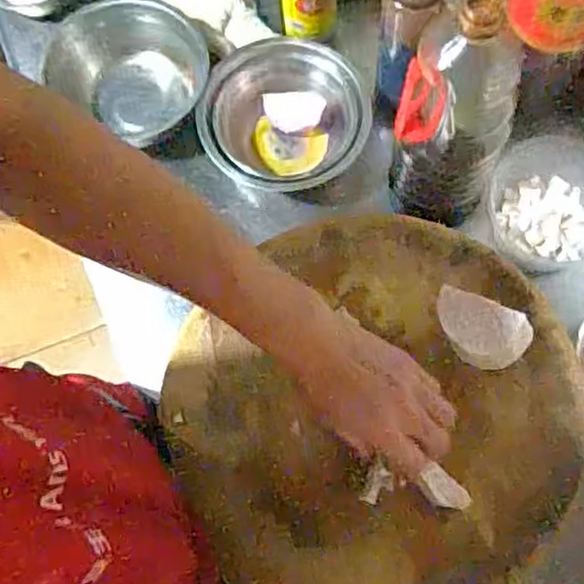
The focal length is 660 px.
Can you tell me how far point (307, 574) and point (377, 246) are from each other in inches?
12.41

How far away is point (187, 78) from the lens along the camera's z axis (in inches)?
33.80

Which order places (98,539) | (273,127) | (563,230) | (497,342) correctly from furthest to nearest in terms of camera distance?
1. (273,127)
2. (563,230)
3. (497,342)
4. (98,539)

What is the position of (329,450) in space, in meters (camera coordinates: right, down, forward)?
(0.035, 0.146, 0.589)

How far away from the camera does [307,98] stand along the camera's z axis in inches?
30.97

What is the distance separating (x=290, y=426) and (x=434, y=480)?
0.139m

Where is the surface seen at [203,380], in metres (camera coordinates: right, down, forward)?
(-0.081, 0.084, 0.614)

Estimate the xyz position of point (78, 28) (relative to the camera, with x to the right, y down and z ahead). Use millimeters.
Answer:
(-250, -308, 842)

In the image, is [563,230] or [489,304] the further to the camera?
[563,230]

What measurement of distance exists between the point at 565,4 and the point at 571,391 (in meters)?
0.350

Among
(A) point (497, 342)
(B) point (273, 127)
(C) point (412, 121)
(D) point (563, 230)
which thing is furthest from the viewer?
(B) point (273, 127)

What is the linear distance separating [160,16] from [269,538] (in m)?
0.611

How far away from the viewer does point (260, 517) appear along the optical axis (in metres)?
0.578

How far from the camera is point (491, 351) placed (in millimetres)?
580

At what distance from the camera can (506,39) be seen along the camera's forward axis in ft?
2.145

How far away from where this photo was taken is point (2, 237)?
1872mm

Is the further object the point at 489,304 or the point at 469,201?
the point at 469,201

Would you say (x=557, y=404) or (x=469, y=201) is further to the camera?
(x=469, y=201)

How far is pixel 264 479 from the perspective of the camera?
589 mm

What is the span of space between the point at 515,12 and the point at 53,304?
5.049 feet

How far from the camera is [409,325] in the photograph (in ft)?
2.075

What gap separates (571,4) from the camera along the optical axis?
0.603m

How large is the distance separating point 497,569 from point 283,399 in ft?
0.791
